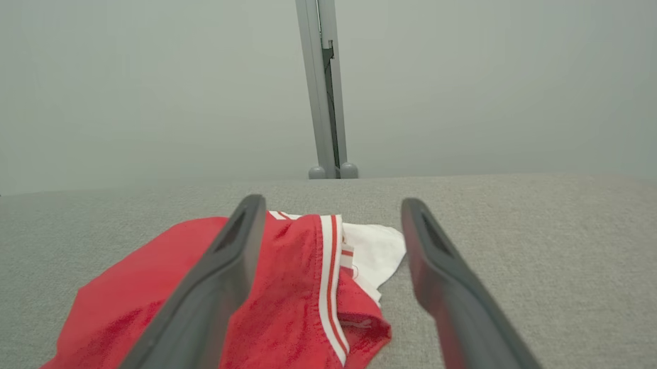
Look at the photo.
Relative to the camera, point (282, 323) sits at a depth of 18.9 centimeters.
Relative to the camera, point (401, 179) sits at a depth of 45.1 centimeters.
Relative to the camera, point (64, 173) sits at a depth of 89.1 centimeters.
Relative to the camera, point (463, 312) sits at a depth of 7.0 centimeters.
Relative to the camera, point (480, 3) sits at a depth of 57.6 centimeters.
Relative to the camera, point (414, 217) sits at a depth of 9.6 centimeters.
